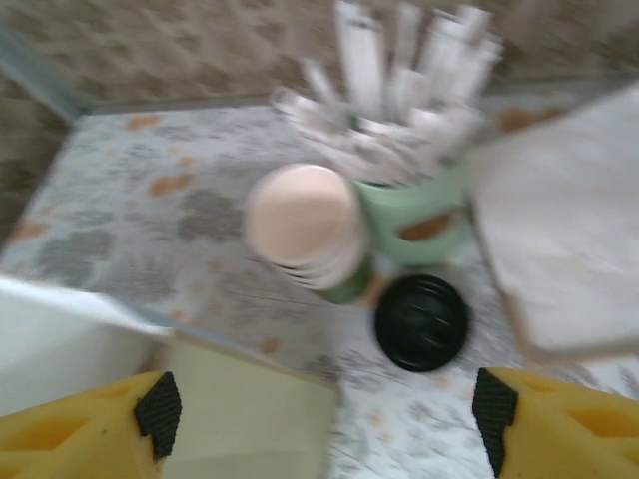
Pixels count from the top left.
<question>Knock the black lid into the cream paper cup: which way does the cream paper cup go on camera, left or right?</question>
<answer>Left.</answer>
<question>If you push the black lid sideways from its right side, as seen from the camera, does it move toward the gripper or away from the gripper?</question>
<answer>Toward the gripper.</answer>
